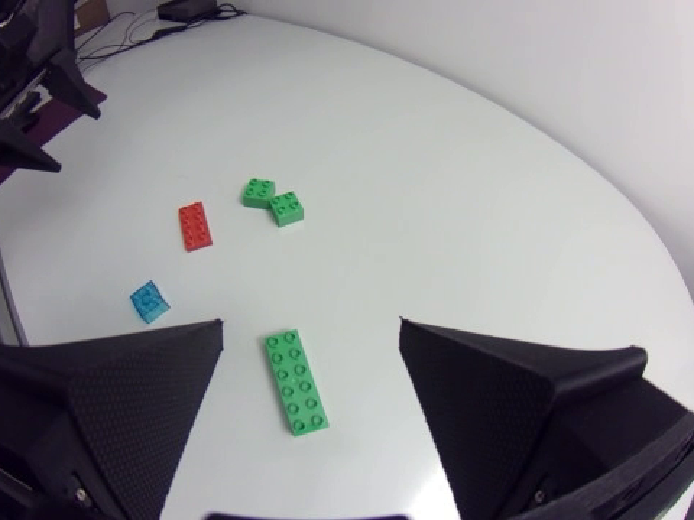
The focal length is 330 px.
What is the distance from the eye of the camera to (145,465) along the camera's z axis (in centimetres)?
5.8

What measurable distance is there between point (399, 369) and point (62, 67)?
0.447 metres

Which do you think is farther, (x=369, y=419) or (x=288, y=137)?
(x=288, y=137)

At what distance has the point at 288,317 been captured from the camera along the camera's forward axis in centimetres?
32.0

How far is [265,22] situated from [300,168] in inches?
26.03

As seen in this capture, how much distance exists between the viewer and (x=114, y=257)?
0.328m

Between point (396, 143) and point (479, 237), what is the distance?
0.620 ft

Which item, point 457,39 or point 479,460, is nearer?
point 479,460

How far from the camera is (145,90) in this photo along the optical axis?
1.731 ft

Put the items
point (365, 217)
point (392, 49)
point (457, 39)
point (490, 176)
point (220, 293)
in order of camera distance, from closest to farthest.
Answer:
point (220, 293)
point (365, 217)
point (490, 176)
point (457, 39)
point (392, 49)

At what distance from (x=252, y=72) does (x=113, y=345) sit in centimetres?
65.4

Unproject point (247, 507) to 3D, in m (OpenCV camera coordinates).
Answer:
(-0.080, 0.221, 0.220)

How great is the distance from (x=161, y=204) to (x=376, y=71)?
0.493 meters

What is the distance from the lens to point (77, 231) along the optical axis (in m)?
0.341

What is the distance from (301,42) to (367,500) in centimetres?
85.8

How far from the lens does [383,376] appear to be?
0.298m

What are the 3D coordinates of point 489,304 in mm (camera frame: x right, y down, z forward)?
(162, 51, 348)

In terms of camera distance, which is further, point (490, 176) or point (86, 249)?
point (490, 176)

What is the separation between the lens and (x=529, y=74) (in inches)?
20.01

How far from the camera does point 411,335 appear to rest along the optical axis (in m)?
0.111

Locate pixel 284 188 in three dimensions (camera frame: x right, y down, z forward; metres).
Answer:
(-0.079, -0.091, 0.405)

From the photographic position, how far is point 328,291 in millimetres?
339

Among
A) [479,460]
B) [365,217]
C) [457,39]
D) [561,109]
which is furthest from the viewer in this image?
[457,39]
